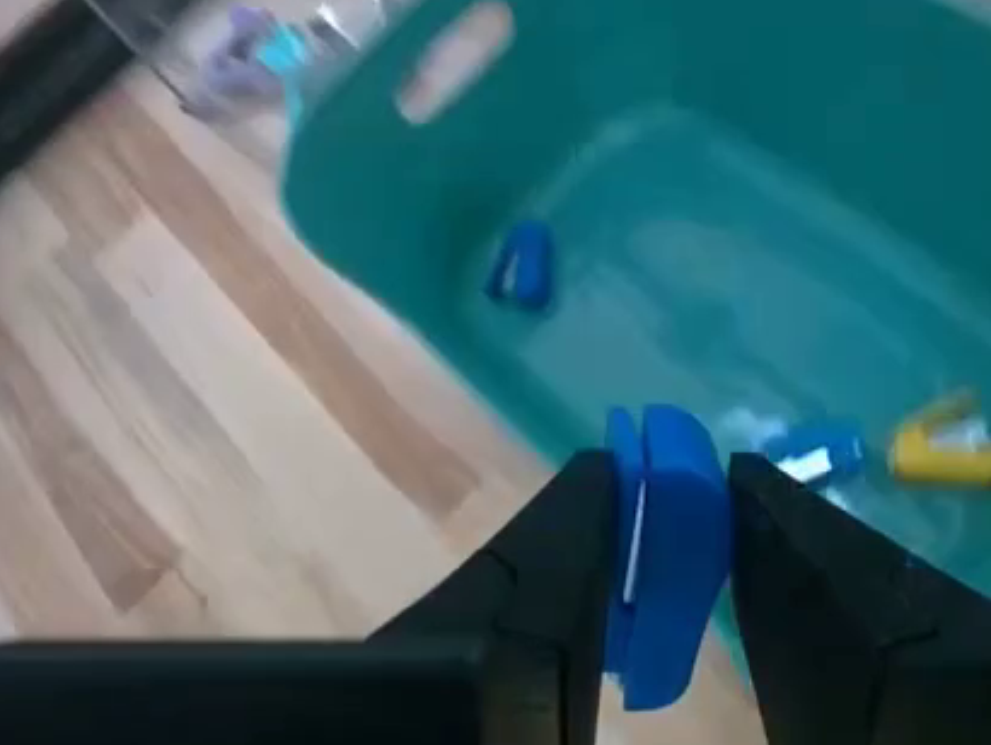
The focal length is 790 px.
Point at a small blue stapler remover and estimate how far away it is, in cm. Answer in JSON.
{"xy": [653, 552], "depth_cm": 9.7}
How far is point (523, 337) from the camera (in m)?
0.36
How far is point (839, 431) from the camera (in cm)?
30.4
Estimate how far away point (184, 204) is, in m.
0.44
